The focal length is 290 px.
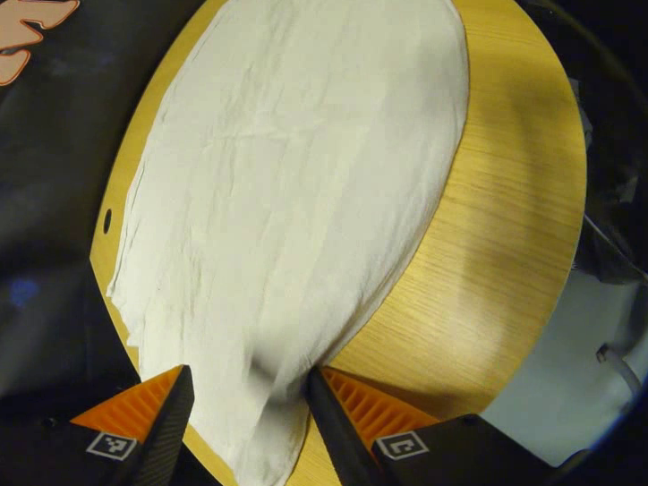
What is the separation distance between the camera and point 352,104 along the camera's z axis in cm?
15.0

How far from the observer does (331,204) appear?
0.481 ft

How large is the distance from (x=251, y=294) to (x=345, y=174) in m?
0.094

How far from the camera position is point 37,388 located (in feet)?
1.069

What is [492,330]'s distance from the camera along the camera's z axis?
9.7 cm

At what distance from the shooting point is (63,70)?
0.301m

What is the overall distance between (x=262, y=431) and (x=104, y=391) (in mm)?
718

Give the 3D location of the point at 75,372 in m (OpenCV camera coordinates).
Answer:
(-0.590, 0.373, 0.437)

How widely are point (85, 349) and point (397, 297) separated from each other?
754 millimetres

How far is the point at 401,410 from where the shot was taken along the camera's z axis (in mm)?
91

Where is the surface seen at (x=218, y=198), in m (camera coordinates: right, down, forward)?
(-0.078, -0.039, 0.202)

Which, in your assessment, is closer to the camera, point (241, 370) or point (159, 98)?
point (241, 370)

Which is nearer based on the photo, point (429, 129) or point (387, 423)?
point (387, 423)

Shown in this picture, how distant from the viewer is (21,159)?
1.022ft

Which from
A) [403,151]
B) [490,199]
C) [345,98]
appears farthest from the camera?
[345,98]

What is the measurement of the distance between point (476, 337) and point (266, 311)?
0.364 ft

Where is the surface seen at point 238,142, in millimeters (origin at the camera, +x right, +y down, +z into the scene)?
(-62, -89, 202)

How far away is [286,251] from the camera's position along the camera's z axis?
0.156m

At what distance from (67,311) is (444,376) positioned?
0.738 metres

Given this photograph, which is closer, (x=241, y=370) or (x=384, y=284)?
(x=384, y=284)

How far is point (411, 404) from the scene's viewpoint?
0.107 m

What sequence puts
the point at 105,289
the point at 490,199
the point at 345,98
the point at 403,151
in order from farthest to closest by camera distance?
the point at 105,289 → the point at 345,98 → the point at 403,151 → the point at 490,199

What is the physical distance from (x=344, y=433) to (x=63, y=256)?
703 millimetres
